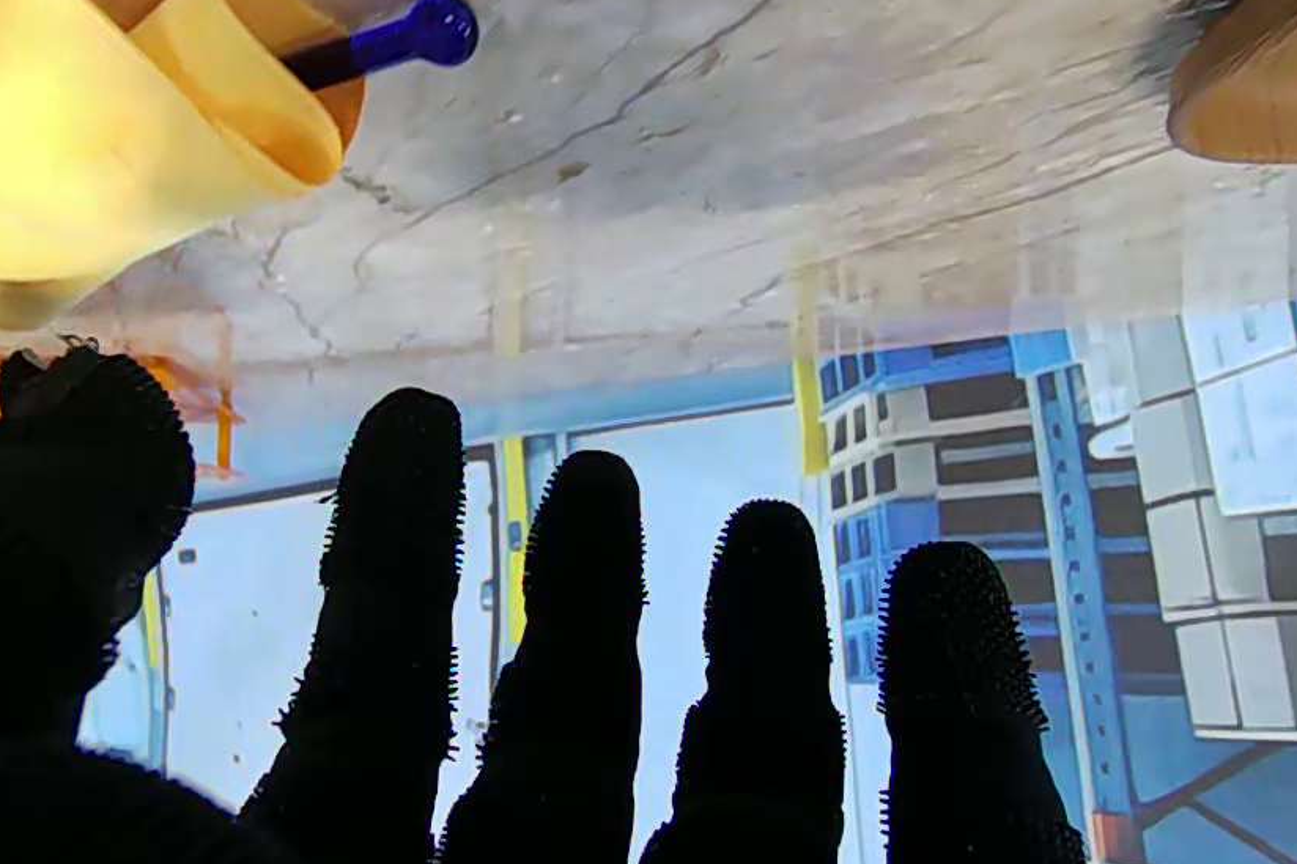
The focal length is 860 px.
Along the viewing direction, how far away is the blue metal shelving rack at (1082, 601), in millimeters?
382
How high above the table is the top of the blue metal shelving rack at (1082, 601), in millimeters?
217
